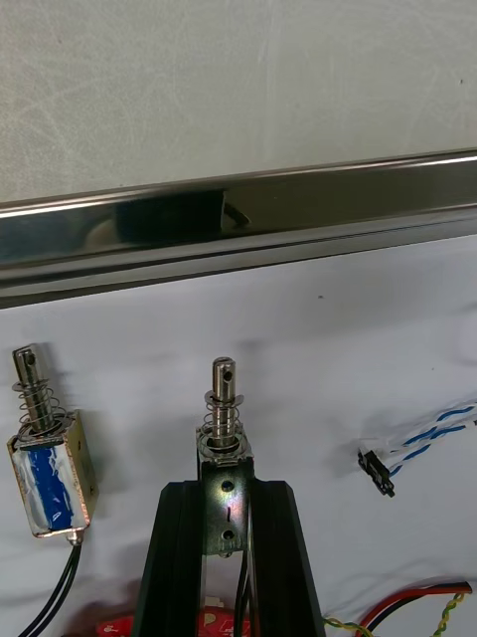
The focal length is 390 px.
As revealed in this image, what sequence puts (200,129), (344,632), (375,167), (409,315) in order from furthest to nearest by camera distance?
(344,632) → (409,315) → (200,129) → (375,167)

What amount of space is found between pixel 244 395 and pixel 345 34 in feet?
0.331

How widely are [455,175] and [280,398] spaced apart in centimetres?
7.6

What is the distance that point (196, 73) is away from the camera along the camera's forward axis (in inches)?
3.72

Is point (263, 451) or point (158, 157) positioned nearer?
point (158, 157)

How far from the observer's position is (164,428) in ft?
0.390

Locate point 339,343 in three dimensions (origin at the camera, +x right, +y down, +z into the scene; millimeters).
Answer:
(34, 11, 119)

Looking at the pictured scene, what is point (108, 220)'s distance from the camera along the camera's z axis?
71 mm

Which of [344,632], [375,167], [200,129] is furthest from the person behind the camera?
[344,632]

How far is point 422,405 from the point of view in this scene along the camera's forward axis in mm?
131

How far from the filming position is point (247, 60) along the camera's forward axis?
95mm

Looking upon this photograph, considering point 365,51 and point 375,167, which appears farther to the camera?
point 365,51

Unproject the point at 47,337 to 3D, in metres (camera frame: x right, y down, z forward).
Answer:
(-0.049, 0.008, 0.105)

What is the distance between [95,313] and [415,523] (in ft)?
0.459

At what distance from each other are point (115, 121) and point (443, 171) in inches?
2.95

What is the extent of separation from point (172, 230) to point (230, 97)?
4.6cm

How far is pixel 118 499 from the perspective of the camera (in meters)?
0.124

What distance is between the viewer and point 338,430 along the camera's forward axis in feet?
0.421

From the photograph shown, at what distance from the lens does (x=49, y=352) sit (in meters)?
0.106

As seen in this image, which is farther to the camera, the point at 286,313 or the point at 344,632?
the point at 344,632

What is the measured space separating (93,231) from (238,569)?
0.132 m

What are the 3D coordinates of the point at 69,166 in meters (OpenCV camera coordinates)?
(-0.040, -0.035, 0.096)

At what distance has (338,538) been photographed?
0.143 metres
